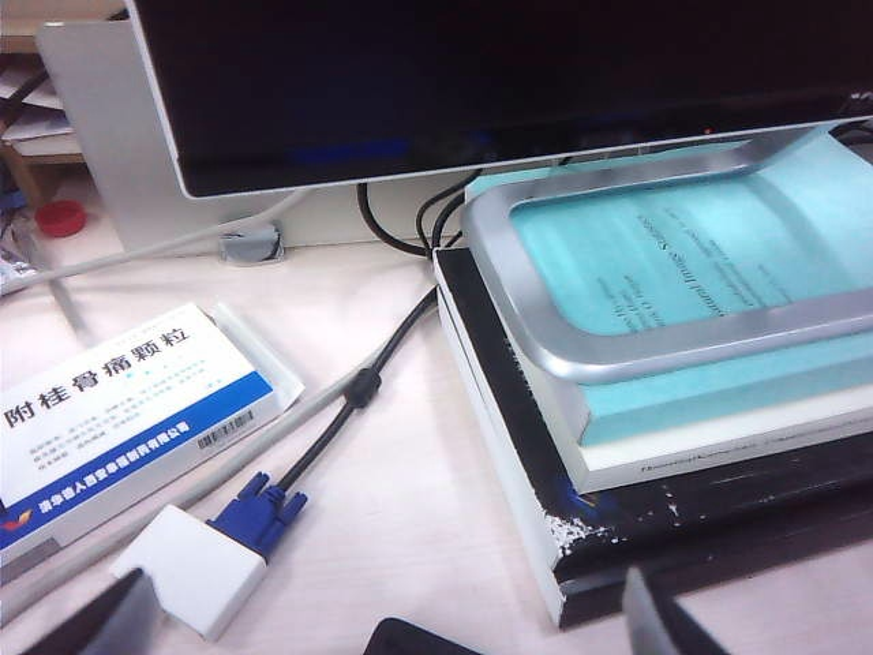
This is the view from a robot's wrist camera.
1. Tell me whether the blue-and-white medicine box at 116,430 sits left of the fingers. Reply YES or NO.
YES
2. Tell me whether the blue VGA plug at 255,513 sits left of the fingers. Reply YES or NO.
YES
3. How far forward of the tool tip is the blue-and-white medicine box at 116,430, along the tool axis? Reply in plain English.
The forward distance from the fingertips along the gripper's pointing direction to the blue-and-white medicine box at 116,430 is 19.6cm.
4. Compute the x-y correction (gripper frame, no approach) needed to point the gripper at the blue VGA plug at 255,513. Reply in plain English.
The sideways and vertical offset from the gripper's axis to the blue VGA plug at 255,513 is 8.7cm to the left and 15.0cm down.
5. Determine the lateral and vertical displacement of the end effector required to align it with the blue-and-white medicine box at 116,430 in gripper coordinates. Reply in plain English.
The sideways and vertical offset from the gripper's axis to the blue-and-white medicine box at 116,430 is 16.8cm to the left and 12.8cm down.
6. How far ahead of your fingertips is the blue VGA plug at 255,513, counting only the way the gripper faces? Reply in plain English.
The gripper's remaining advance to be level with the blue VGA plug at 255,513 is 15.9cm.
